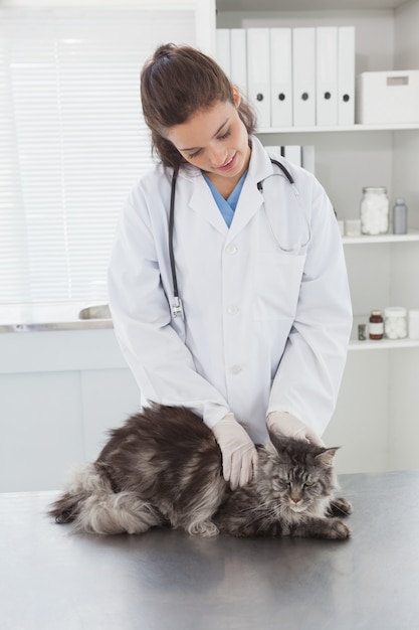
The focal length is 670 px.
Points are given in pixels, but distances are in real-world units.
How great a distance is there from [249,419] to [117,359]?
1.34m

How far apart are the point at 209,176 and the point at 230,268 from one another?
24cm

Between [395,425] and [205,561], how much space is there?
2.22m

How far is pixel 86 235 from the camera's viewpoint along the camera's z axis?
324 centimetres

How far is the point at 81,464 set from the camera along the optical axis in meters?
1.43

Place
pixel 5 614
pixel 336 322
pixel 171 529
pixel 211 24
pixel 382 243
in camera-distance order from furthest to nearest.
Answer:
pixel 382 243
pixel 211 24
pixel 336 322
pixel 171 529
pixel 5 614

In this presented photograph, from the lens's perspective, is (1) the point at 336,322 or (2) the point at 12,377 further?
(2) the point at 12,377

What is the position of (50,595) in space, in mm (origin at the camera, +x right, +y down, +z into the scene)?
(-267, 470, 1125)

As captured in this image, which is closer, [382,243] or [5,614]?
[5,614]

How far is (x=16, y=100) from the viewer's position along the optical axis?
3.11 m

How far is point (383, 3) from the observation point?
2.84 m

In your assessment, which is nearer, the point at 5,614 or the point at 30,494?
the point at 5,614

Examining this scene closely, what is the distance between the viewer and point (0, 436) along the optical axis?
2.90m

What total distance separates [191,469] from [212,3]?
75.0 inches

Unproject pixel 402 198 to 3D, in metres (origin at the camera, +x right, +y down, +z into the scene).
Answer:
(0.85, -0.51, 2.96)

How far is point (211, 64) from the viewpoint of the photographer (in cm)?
136

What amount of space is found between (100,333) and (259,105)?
1143 mm

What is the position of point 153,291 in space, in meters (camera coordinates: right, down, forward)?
(-0.13, -0.06, 1.59)

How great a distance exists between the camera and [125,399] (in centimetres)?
291

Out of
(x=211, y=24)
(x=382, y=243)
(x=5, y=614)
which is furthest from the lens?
(x=382, y=243)

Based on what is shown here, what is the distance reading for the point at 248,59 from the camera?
2.61 meters

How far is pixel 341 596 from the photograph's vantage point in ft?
3.57

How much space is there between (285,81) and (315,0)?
0.41m
